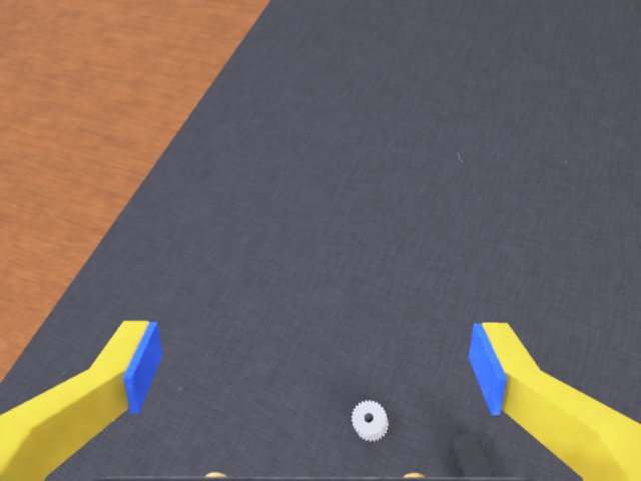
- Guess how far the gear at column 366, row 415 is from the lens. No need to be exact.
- Approx. 13 in.
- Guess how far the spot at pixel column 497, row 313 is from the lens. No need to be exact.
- Approx. 14 in.
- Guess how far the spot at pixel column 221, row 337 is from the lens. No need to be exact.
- Approx. 15 in.
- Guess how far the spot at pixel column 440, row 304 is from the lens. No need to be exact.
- Approx. 14 in.
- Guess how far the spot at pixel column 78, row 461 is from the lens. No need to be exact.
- Approx. 14 in.
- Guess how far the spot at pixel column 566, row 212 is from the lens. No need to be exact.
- Approx. 15 in.
